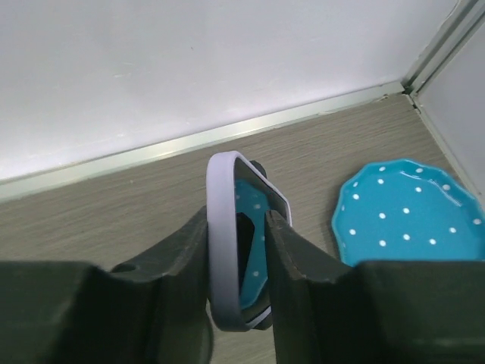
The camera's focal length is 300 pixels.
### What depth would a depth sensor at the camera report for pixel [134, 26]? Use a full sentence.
The depth of pixel [134, 26] is 26.7 cm.

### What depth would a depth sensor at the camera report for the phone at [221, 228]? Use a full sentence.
The depth of the phone at [221, 228] is 11.6 cm.

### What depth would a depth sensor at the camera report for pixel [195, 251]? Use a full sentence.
The depth of pixel [195, 251] is 9.0 cm.

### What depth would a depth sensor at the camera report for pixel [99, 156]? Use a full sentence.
The depth of pixel [99, 156] is 41.9 cm.

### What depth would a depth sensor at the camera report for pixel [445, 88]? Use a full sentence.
The depth of pixel [445, 88] is 45.0 cm.

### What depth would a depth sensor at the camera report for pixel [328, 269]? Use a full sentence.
The depth of pixel [328, 269] is 7.5 cm.

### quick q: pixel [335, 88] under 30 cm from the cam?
Nope

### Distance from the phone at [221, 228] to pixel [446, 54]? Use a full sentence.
Pixel [446, 54] and the phone at [221, 228] are 47.4 cm apart.

